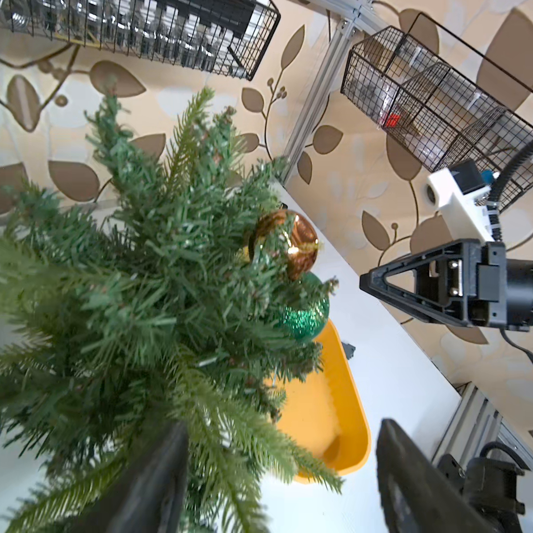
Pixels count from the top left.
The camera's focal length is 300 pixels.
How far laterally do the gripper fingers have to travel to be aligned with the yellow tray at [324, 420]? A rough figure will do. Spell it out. Seven centimetres to the right
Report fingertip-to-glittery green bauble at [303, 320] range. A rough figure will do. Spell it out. Ten centimetres
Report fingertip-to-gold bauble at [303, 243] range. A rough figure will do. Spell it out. Eleven centimetres
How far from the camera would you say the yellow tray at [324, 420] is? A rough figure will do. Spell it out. Forty-nine centimetres
